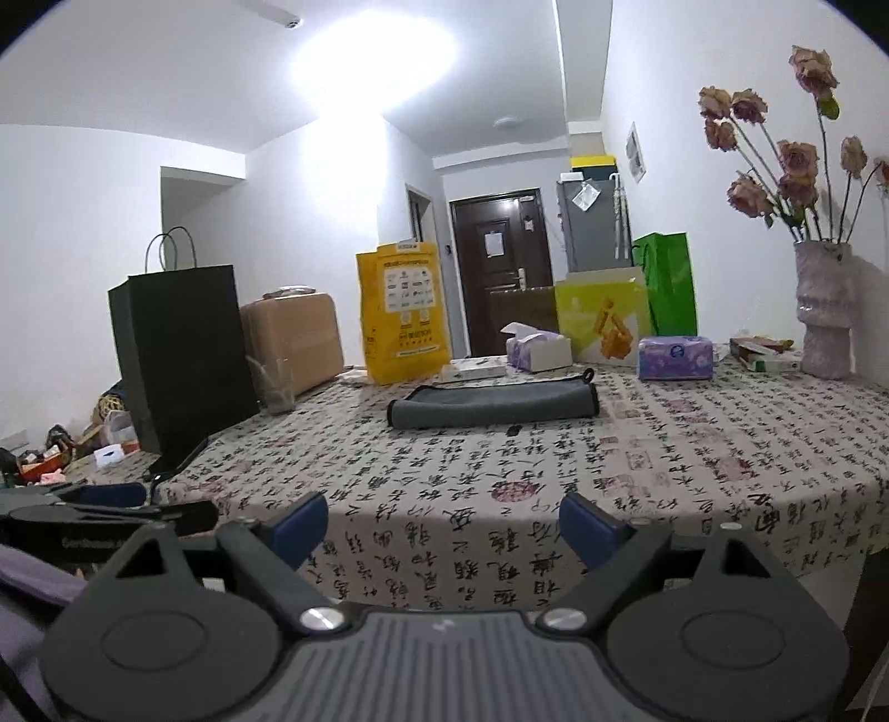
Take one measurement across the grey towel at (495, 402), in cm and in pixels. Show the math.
Actual span ≈ 28.9 cm
Edge pixels: (387, 413), (596, 392)
Span in pixels = √((596 − 387)² + (413 − 392)²) = 210 px
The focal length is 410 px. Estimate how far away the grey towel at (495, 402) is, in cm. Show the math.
Distance = focal length × actual span / span in pixels = 410 × 28.9 / 210 = 56.4 cm
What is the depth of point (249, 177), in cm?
325.0
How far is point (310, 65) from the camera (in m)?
2.103
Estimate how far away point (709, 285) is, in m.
1.370
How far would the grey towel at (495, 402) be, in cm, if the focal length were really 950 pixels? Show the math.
Distance = focal length × actual span / span in pixels = 950 × 28.9 / 210 = 130.7 cm
